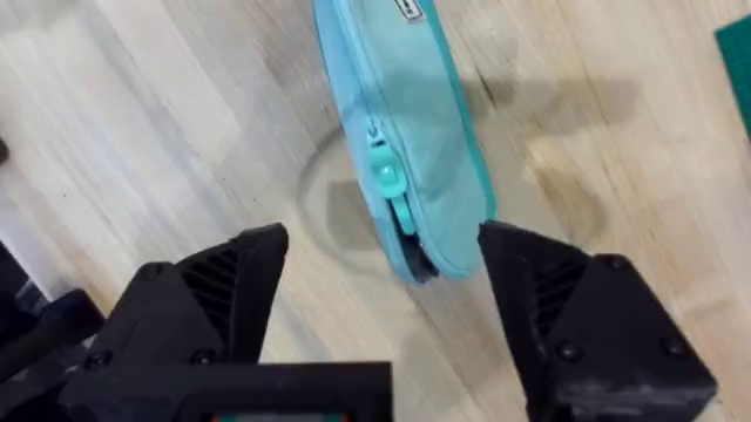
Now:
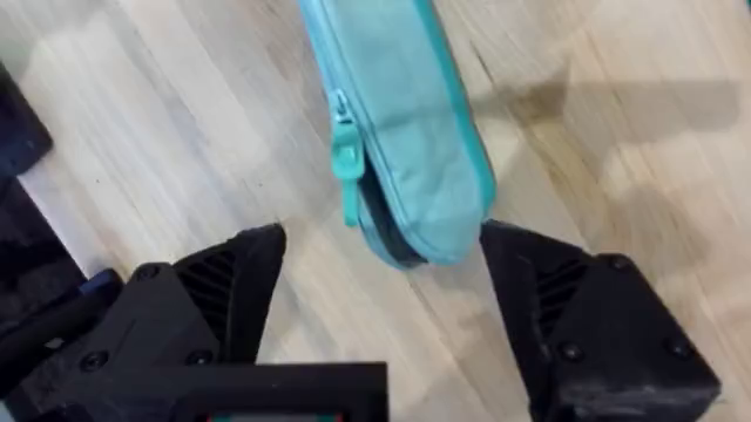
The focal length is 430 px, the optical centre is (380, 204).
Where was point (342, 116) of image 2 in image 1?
[374, 138]
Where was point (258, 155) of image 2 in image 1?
[254, 169]
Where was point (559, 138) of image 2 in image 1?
[553, 157]
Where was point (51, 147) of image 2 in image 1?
[7, 158]
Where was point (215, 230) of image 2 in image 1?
[203, 246]
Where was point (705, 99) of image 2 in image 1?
[679, 124]
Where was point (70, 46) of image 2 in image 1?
[34, 48]
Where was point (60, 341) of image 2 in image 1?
[25, 372]
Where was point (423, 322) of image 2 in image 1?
[421, 331]
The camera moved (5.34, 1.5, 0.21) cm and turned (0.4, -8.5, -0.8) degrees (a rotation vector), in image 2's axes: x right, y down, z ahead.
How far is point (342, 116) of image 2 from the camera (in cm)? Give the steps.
Same point in image 1: (374, 138)
Lens distortion: small
Corrected for the turn = (374, 138) rotated by (-0.4, 8.5, 0.8) degrees = (439, 141)
Disparity in x = 439 - 342 = 97 px
Pixels from centre = 439 - 380 = 59 px
Depth = (focal length * move right - pixels from centre * move ahead) / disparity = (430 * 5.34 - 59 * 0.21) / 97 = (2296.2 - 12.39) / 97 = 2283.81 / 97 = 23.5 cm
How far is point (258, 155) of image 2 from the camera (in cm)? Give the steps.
Same point in image 1: (254, 169)
Lens distortion: small
Corrected for the turn = (254, 169) rotated by (-0.4, 8.5, 0.8) degrees = (321, 172)
Disparity in x = 321 - 258 = 63 px
Pixels from centre = 321 - 380 = -59 px
Depth = (focal length * move right - pixels from centre * move ahead) / disparity = (430 * 5.34 - (-59) * 0.21) / 63 = (2296.2 - (-12.39)) / 63 = 2308.59 / 63 = 36.6 cm
